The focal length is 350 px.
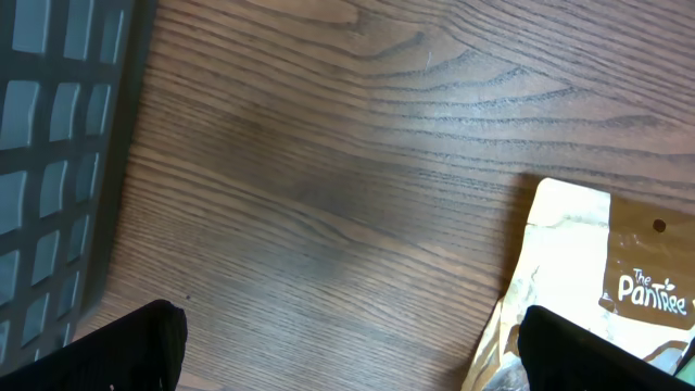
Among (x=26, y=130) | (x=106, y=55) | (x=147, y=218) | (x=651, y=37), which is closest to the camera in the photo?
(x=26, y=130)

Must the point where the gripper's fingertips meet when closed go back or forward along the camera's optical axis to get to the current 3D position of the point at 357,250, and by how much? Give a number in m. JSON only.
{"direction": "forward", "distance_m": 0.145}

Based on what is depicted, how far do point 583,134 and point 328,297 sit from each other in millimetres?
196

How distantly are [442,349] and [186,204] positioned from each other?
207mm

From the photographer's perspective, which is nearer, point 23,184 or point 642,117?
point 23,184

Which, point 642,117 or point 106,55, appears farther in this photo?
point 642,117

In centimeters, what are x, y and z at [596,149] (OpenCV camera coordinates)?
(15.3, -2.9, 21.6)

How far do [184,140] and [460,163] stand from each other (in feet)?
0.589

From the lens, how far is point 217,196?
0.777 ft

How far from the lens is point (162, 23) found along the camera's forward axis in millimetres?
214

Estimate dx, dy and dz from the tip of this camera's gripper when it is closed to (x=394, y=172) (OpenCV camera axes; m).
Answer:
(0.030, -0.049, 0.131)

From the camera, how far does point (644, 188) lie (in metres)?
0.219

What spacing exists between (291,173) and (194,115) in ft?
0.236

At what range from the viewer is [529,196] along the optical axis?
0.225 m

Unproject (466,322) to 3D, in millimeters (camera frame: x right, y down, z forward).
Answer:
(82, 88, 247)

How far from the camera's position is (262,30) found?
0.212m

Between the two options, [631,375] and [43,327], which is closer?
[631,375]

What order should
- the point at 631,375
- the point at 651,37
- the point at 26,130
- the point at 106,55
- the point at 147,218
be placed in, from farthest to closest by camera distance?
1. the point at 147,218
2. the point at 651,37
3. the point at 106,55
4. the point at 26,130
5. the point at 631,375

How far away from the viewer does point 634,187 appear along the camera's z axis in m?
0.220

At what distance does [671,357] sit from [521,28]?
22.2 cm

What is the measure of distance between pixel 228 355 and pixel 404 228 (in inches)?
6.49

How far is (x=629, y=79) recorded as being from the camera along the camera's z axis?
20.6 cm

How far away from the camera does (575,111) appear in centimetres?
21.2

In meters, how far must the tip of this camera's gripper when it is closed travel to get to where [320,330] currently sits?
0.173

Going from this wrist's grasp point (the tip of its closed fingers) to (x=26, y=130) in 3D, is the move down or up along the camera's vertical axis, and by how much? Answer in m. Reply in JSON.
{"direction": "up", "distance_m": 0.059}

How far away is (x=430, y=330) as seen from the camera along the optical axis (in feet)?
0.821

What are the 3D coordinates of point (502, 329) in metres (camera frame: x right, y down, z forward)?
(0.104, 0.090, 0.238)
